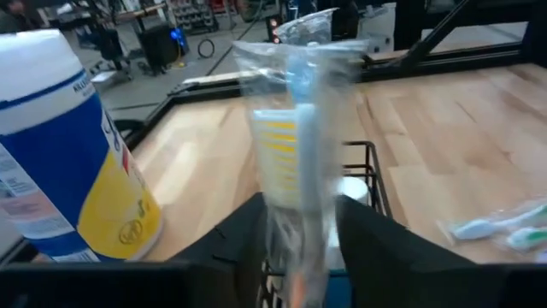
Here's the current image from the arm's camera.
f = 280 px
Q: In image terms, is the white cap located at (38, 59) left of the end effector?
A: Yes
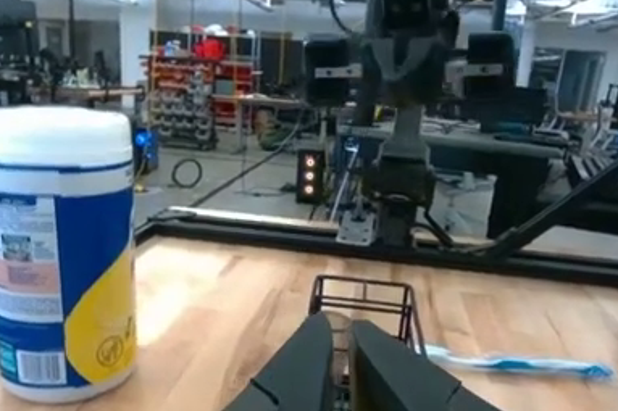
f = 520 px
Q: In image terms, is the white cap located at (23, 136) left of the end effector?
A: Yes
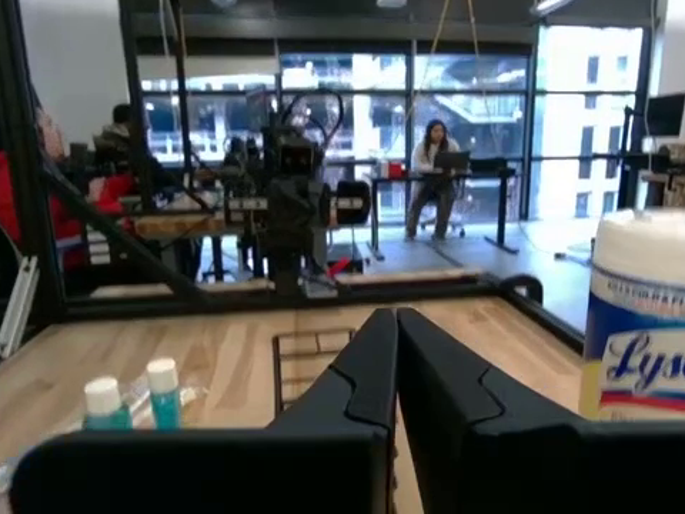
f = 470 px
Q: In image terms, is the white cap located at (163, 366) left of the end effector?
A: Yes
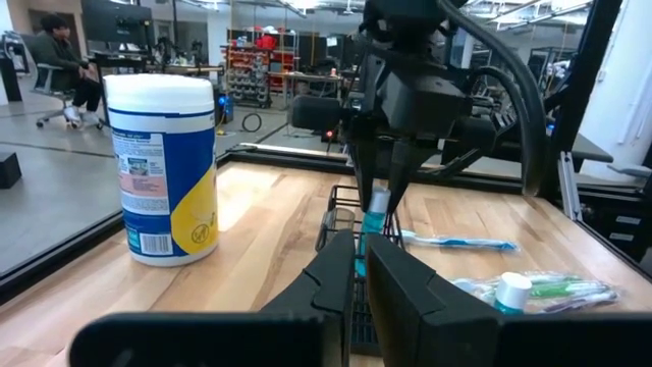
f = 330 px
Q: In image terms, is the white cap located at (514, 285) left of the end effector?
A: No
